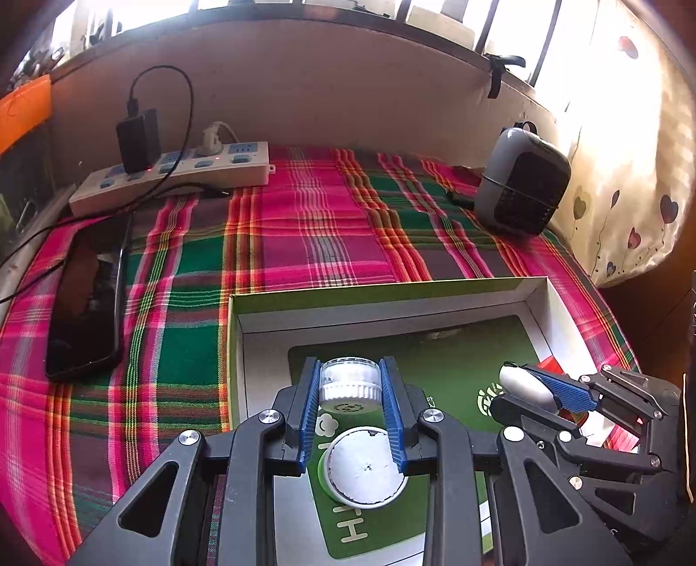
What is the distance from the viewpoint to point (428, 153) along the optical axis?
15.36 inches

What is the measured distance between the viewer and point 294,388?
9.8 centimetres

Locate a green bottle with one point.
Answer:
(364, 470)

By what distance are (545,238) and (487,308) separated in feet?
0.883

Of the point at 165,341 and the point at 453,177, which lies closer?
the point at 165,341

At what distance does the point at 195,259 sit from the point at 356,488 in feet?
0.586

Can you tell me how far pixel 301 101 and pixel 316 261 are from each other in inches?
10.07

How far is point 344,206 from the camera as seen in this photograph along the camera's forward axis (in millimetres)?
252

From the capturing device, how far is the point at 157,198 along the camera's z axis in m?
0.215

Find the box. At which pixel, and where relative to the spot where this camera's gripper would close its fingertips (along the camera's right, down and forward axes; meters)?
(444, 291), offset (0.061, -0.038, 0.031)

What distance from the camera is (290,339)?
0.150m

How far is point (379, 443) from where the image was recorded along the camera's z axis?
3.68 inches

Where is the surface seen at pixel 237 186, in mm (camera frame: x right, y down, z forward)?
(-113, -112, 244)

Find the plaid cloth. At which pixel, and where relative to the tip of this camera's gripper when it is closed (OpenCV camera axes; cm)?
(305, 235), offset (-3.5, -8.4, 8.5)

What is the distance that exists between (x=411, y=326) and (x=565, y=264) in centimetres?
32.1

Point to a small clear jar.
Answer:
(349, 385)

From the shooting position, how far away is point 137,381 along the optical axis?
4.43 inches

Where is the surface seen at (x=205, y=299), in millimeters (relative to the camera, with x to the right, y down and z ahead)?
(-92, 3, 157)

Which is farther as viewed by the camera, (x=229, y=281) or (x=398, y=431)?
(x=229, y=281)

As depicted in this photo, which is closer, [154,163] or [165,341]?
[165,341]

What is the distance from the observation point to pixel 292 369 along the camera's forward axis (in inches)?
5.53
